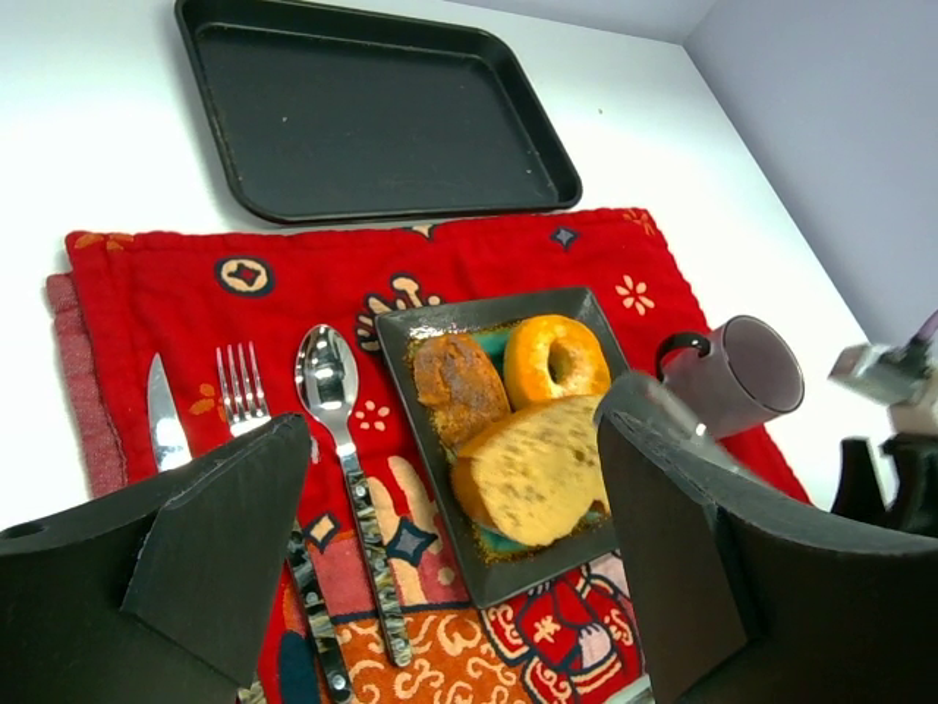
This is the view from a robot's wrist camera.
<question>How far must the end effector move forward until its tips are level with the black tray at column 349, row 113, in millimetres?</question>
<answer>Approximately 413 mm</answer>
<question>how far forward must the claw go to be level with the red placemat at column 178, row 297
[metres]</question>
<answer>Approximately 0.172 m</answer>
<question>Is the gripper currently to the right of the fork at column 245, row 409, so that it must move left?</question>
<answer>Yes</answer>
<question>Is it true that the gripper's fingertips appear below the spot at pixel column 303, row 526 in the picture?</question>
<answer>No</answer>
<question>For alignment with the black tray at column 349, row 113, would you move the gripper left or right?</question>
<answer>Left</answer>
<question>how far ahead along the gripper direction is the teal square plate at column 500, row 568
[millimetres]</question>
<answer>Approximately 45 mm</answer>
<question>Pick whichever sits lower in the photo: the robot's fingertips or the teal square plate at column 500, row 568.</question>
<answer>The teal square plate at column 500, row 568</answer>
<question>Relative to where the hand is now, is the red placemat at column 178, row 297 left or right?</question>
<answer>Left</answer>
